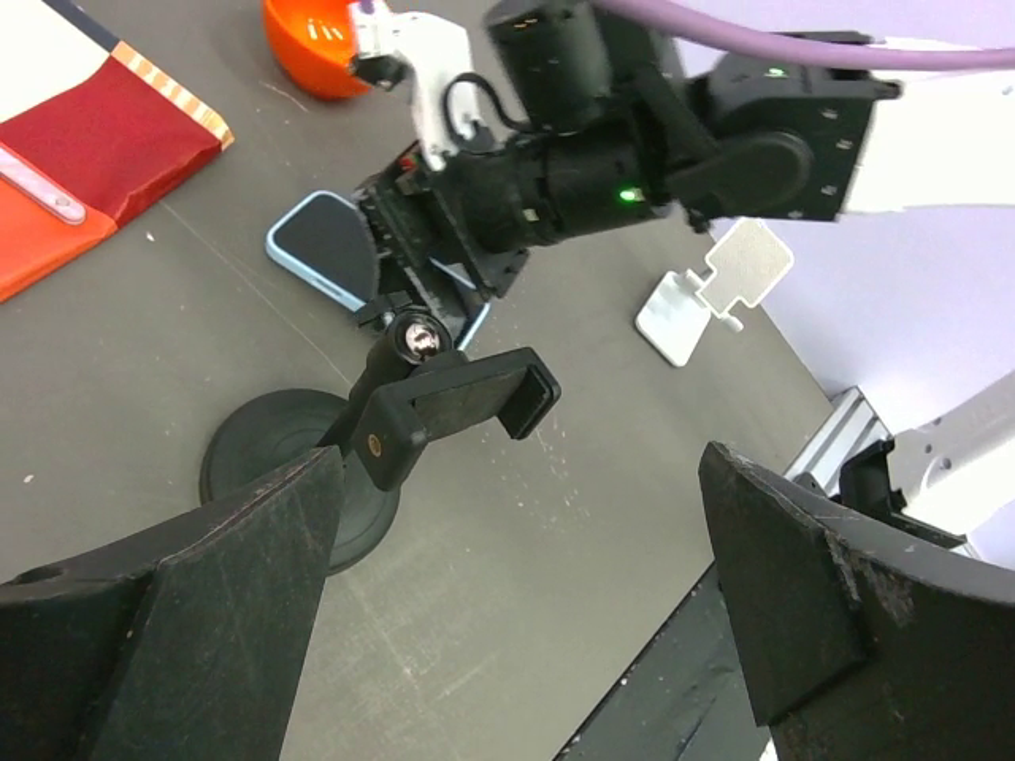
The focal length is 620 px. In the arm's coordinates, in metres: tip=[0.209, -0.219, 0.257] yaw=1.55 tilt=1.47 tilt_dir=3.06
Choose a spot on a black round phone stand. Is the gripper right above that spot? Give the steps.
Black round phone stand: at (283, 424)
Where the gripper would land: (288, 634)
Offset right in the image ≈ -0.029 m
Offset up in the image ≈ 0.111 m
Image right, in the arm's axes = (cos(yaw), sin(yaw)) = (cos(1.55), sin(1.55)) = (0.021, 1.000)
Image up, in the arm's axes = (-sin(yaw), cos(yaw)) = (-1.000, 0.021)
Move = offset right × image right + offset up × image up = -0.029 × (0.021, 1.000) + 0.111 × (-1.000, 0.021) = (-0.112, -0.027) m
Target = tip + move = (0.209, -0.219) + (-0.112, -0.027) = (0.097, -0.246) m
Distance to move = √((-0.112)² + (-0.027)²) = 0.115 m
Lined up (within 0.02 m)? 0.115 ≥ 0.02, so no
